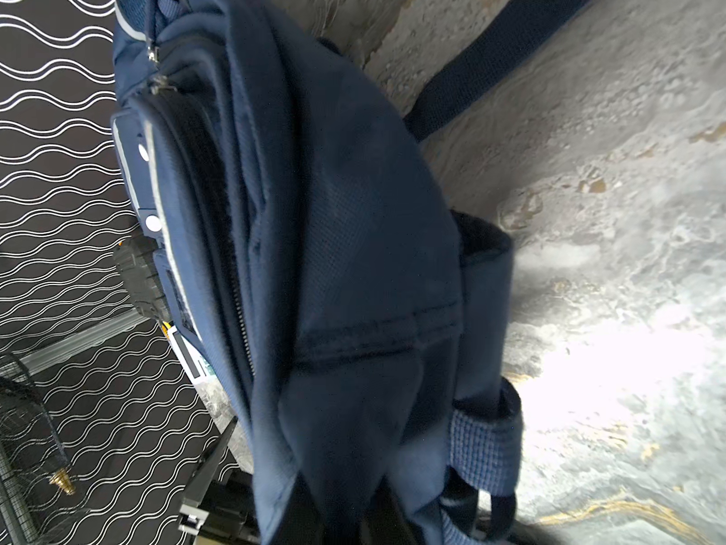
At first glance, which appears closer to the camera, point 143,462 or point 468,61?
point 468,61

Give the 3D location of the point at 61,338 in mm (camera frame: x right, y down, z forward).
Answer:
(-804, 164, 761)

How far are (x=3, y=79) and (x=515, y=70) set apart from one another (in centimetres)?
56.3

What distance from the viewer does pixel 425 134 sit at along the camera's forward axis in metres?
0.162

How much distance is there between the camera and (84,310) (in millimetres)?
738

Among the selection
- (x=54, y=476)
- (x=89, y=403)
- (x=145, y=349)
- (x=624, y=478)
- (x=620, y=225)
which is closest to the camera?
(x=620, y=225)

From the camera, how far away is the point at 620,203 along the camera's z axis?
0.128 m

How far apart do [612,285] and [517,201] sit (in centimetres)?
5.1

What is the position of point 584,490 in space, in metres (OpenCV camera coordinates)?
(0.125, 0.115, 0.184)

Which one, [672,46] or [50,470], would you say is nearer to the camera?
[672,46]

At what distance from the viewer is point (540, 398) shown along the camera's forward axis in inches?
7.07

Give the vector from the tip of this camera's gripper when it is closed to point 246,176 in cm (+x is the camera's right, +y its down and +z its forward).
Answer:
(-2.9, -7.6, -0.7)

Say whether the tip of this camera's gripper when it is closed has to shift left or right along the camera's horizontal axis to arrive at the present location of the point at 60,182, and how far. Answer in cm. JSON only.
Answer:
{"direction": "left", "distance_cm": 49.7}

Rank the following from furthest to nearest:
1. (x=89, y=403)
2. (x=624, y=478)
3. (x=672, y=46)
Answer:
(x=89, y=403), (x=624, y=478), (x=672, y=46)

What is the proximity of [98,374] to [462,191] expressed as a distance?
3.446ft

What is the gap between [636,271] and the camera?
0.435 ft

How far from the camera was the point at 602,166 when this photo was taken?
0.127 m

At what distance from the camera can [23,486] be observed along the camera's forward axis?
0.638m

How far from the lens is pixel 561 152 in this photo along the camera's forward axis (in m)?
0.133

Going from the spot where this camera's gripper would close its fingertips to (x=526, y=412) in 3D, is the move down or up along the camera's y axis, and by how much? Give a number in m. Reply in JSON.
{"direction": "down", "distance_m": 0.028}

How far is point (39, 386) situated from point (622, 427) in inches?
44.46

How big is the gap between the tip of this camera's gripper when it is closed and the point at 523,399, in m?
0.135

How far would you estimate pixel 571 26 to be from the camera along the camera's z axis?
0.117 m

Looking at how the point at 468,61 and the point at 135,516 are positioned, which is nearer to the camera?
the point at 468,61

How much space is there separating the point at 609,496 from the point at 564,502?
1.12 inches

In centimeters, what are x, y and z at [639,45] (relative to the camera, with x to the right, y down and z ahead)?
(9.4, -7.2, 10.9)

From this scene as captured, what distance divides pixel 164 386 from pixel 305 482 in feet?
3.307
